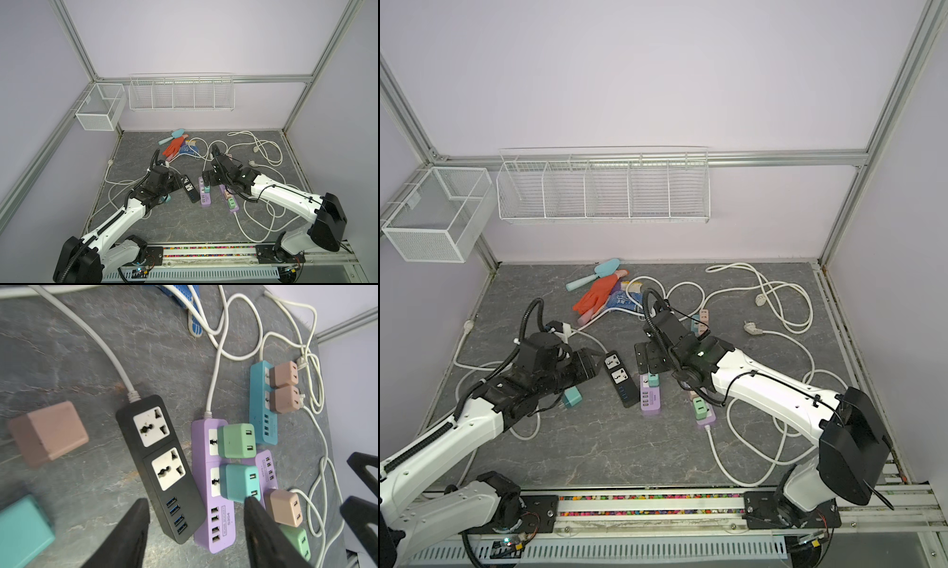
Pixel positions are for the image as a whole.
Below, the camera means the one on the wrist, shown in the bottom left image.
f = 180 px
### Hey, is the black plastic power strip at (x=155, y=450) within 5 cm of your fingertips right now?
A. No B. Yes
A. No

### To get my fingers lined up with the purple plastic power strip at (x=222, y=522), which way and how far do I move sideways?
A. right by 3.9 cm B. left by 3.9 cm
A. right by 3.9 cm

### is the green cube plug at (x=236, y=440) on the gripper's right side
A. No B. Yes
B. Yes

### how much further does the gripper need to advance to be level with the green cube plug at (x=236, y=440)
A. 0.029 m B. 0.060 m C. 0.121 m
C. 0.121 m

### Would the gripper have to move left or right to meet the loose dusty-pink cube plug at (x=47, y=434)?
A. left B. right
A. left

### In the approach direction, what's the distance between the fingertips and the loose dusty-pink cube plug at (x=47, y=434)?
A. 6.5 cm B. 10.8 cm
A. 6.5 cm

